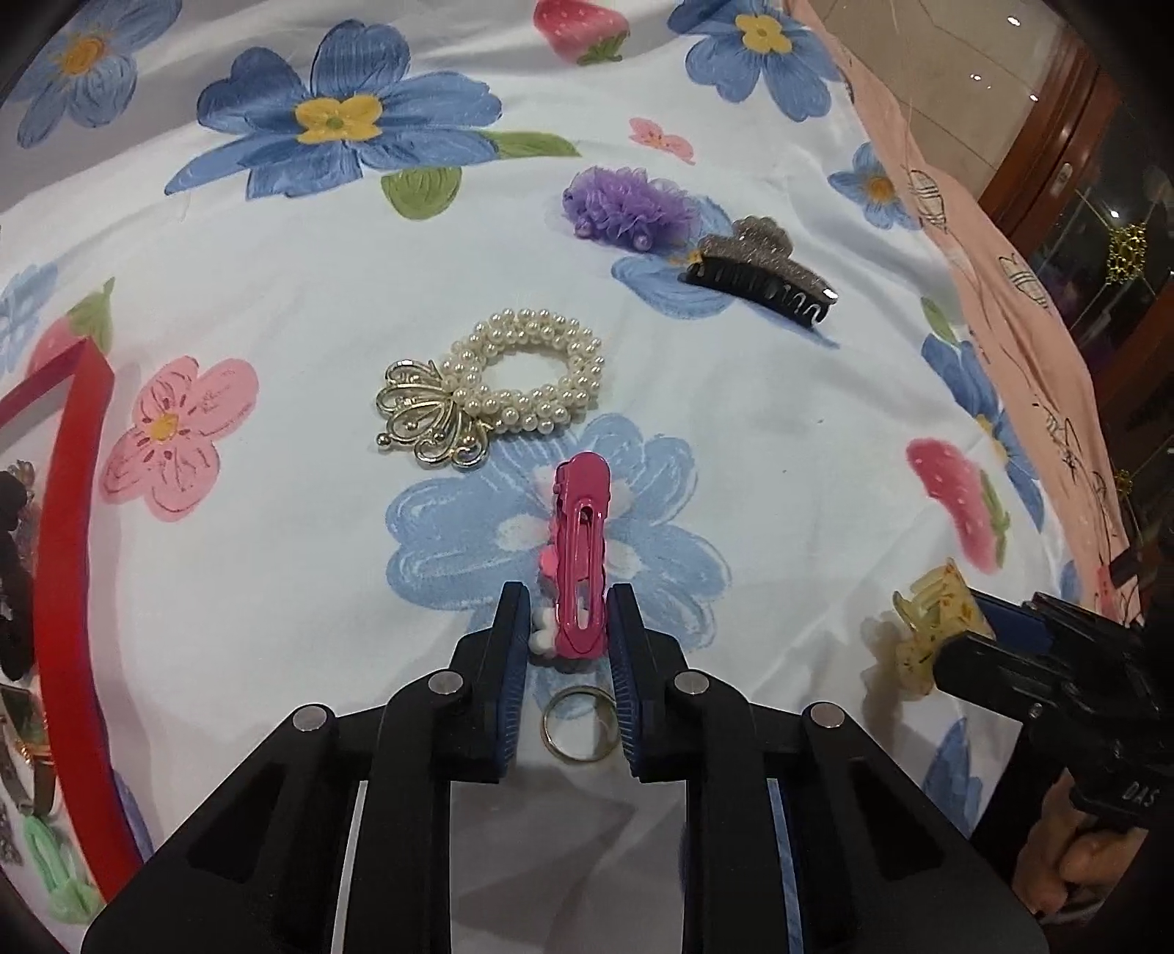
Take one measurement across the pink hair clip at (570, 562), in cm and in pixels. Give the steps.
Physical size ≈ 5.7 cm
Edge pixels: (568, 657), (573, 456)
Apparent size = √((573 − 568)² + (657 − 456)²) = 201 px
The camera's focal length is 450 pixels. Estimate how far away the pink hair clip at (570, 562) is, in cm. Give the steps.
Distance from the camera = focal length × physical size / apparent size = 450 × 5.7 / 201 = 12.8 cm
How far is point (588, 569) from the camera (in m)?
0.127
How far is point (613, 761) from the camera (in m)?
0.108
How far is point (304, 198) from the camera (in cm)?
19.5
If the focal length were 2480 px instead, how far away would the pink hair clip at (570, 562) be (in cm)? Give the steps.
Distance from the camera = focal length × physical size / apparent size = 2480 × 5.7 / 201 = 70.3 cm
